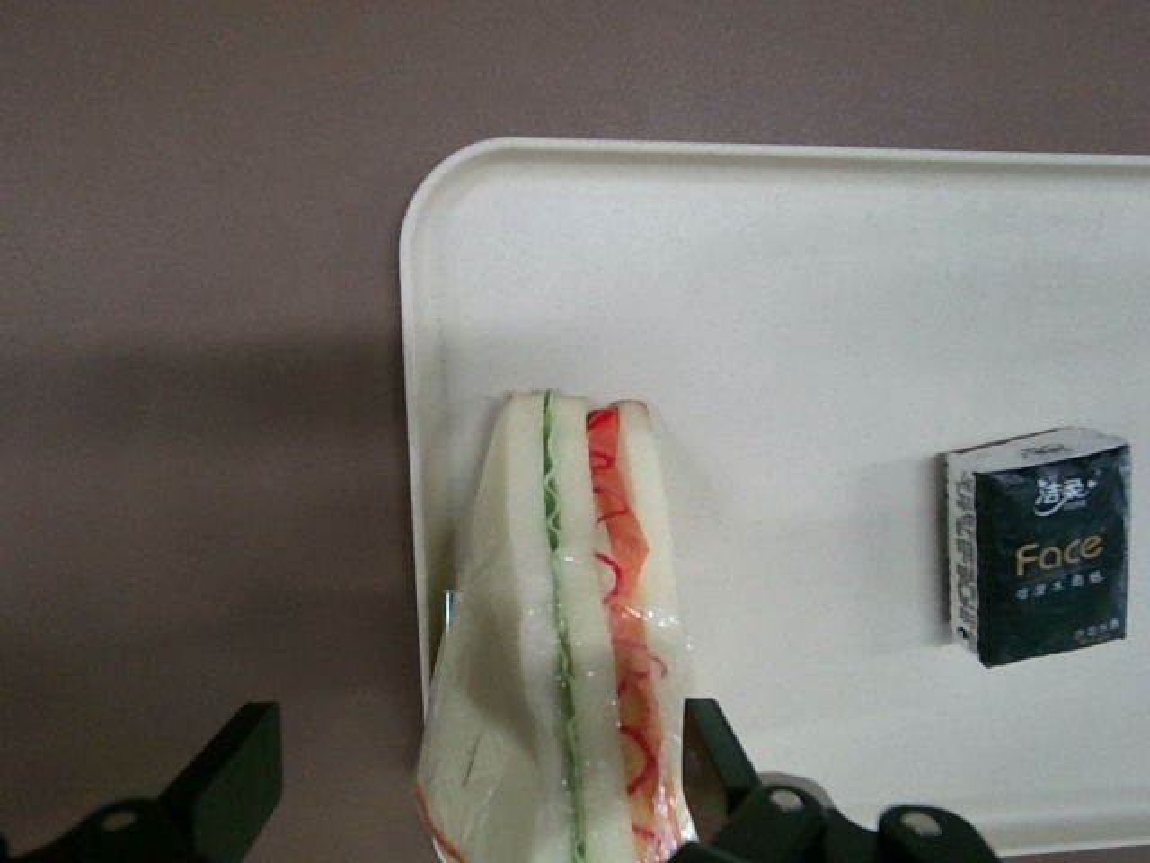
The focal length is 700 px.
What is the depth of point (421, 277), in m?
0.217
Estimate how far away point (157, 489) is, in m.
0.227
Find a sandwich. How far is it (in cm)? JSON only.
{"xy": [552, 732], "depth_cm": 15.9}
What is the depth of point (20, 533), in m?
0.226
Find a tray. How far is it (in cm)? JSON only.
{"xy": [829, 319], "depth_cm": 23.3}
